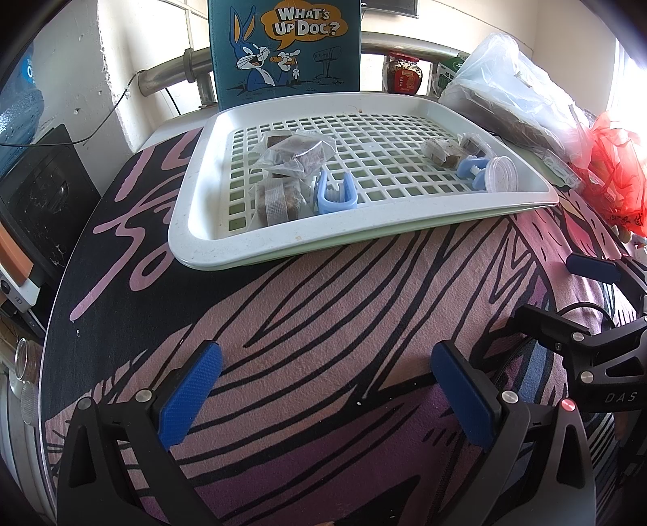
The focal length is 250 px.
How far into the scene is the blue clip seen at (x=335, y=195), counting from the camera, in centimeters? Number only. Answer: 13.7
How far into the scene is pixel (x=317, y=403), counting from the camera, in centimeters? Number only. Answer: 9.9
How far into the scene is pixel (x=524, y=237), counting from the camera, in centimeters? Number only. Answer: 16.1
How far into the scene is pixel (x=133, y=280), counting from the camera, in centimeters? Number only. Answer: 13.7
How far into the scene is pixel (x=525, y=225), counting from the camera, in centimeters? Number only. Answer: 17.0
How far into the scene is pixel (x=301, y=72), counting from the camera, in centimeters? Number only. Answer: 32.9
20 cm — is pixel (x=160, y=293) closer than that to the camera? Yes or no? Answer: Yes
